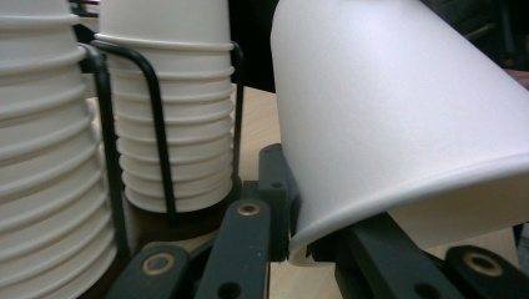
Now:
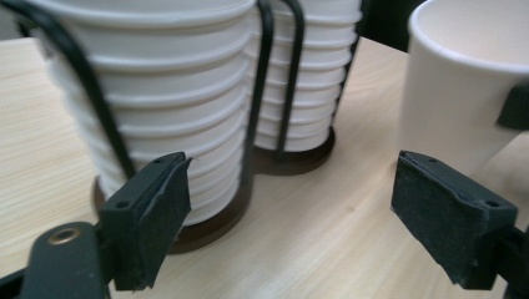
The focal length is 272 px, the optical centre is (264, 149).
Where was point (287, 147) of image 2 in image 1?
[179, 208]
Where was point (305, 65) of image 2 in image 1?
[171, 120]
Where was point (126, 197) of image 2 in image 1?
on the gripper
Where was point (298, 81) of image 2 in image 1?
[168, 137]
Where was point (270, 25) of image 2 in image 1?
[104, 83]
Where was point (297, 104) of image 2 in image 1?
[175, 160]
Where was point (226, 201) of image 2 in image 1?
[93, 281]
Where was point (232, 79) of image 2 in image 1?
[50, 138]
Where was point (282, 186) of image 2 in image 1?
hidden
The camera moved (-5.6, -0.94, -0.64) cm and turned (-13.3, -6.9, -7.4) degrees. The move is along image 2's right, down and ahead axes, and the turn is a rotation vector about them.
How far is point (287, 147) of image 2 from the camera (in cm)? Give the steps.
In image 1: (179, 208)
Lens distortion: small
Corrected for the turn = (179, 208) rotated by (13.3, 6.9, 7.4) degrees = (213, 135)
Disparity in x = 213 − 287 = -74 px
Pixels from centre = 213 − 264 = -51 px
Depth = (focal length × move right − pixels from centre × move ahead) ÷ disparity = (272 × (-5.6) − (-51) × (-0.64)) ÷ (-74) = (-1523.2 − 32.64) ÷ (-74) = -1555.84 ÷ (-74) = 21.0 cm
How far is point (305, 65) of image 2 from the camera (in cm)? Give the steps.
In image 1: (171, 120)
Lens distortion: small
Corrected for the turn = (171, 120) rotated by (13.3, 6.9, 7.4) degrees = (211, 45)
Disparity in x = 211 − 305 = -94 px
Pixels from centre = 211 − 264 = -53 px
Depth = (focal length × move right − pixels from centre × move ahead) ÷ disparity = (272 × (-5.6) − (-53) × (-0.64)) ÷ (-94) = (-1523.2 − 33.92) ÷ (-94) = -1557.12 ÷ (-94) = 16.6 cm
